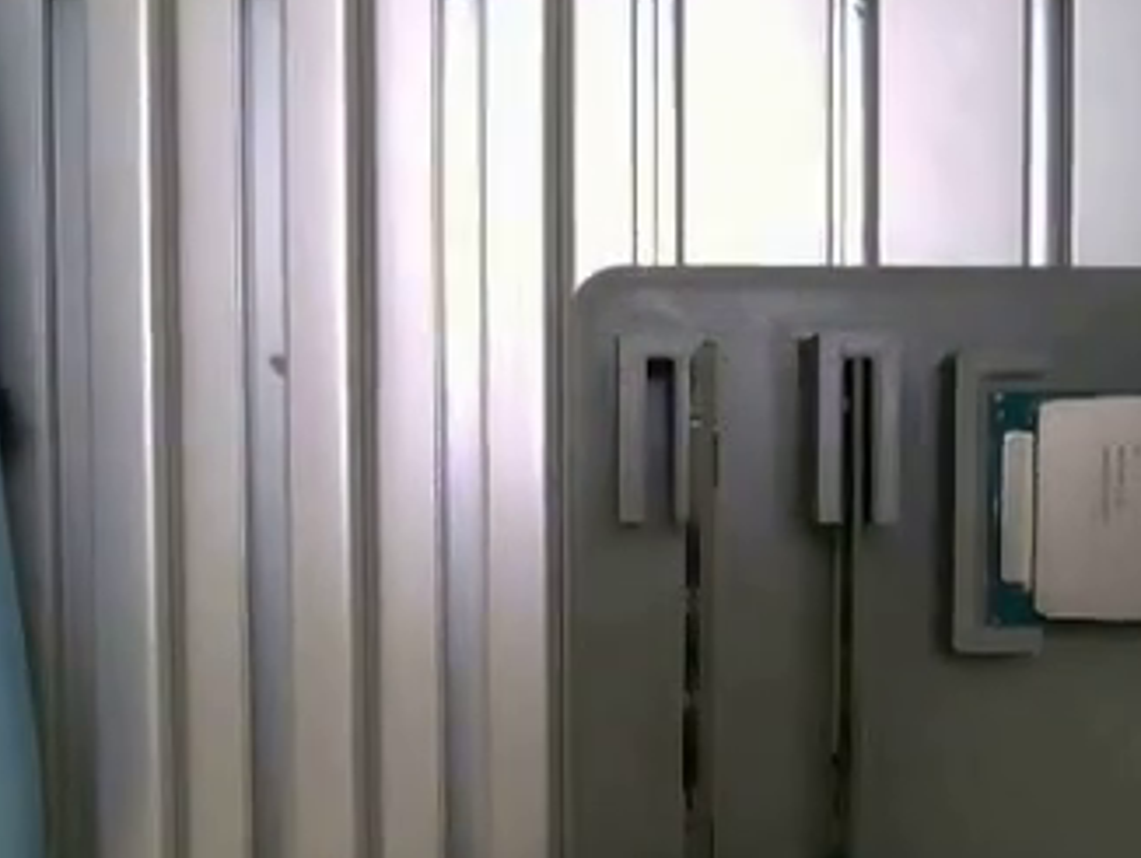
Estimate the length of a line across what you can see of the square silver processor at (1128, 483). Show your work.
Real size ≈ 4.2 cm
Edge pixels: (1128, 397), (1128, 621)
Size in pixels = 621 − 397 = 224 px
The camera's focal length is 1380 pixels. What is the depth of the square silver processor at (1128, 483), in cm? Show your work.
Distance = focal length × real size / size in pixels = 1380 × 4.2 / 224 = 25.9 cm
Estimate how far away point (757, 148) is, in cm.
27.9
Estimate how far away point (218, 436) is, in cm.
28.2
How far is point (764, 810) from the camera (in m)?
0.275
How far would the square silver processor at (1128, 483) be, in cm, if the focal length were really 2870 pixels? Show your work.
Distance = focal length × real size / size in pixels = 2870 × 4.2 / 224 = 53.8 cm
